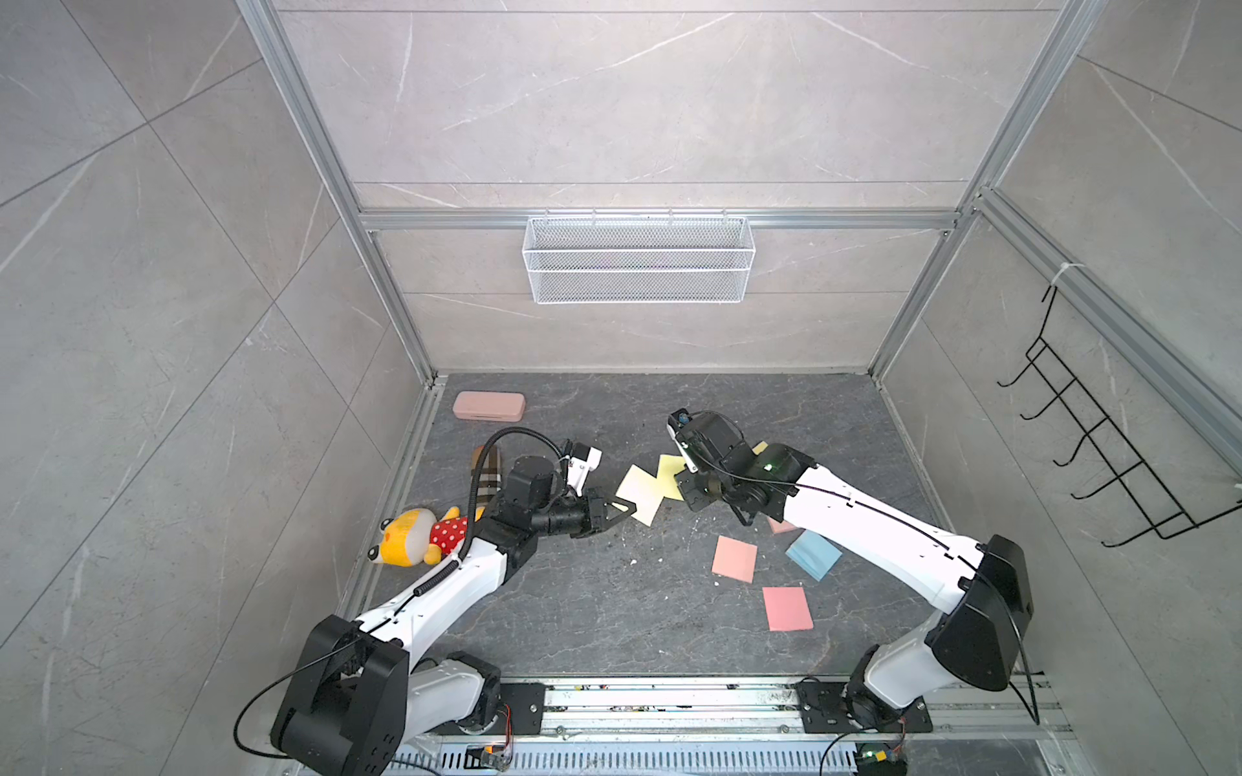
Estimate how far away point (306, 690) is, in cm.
41.8
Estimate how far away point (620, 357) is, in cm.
124.3
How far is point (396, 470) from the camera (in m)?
1.103
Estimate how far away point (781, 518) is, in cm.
55.1
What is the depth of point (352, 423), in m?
0.958
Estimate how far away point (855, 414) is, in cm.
115.8
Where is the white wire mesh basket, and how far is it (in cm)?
(671, 266), 90.2 cm
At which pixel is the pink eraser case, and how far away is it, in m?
(507, 407), 1.132 m
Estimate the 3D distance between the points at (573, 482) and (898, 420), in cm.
90.5
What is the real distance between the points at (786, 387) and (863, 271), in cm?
31.9
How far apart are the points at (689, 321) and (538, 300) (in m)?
0.380
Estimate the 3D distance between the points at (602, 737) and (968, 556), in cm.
59.2
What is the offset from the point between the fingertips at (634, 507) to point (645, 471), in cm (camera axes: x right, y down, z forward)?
2.0, -6.0, 1.7
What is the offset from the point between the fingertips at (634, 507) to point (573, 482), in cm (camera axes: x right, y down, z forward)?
-9.8, -4.7, -3.1
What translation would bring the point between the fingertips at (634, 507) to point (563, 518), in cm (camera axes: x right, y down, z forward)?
-10.7, 0.0, -8.3
